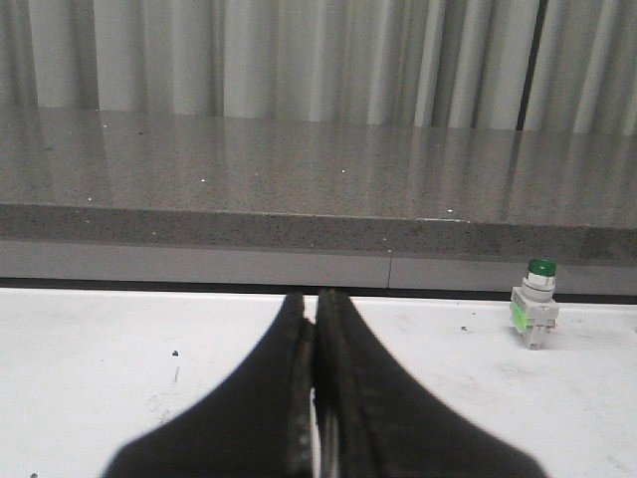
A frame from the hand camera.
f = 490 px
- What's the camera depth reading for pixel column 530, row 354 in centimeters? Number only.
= 46.1
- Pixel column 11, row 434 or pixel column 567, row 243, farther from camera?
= pixel column 567, row 243
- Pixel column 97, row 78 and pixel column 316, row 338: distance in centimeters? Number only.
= 114.0
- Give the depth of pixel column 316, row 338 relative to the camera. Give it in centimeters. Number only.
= 11.3
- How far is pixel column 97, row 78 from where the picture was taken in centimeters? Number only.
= 108.6
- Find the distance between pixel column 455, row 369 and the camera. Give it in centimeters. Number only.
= 43.4
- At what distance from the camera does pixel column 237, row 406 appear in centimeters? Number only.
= 7.0
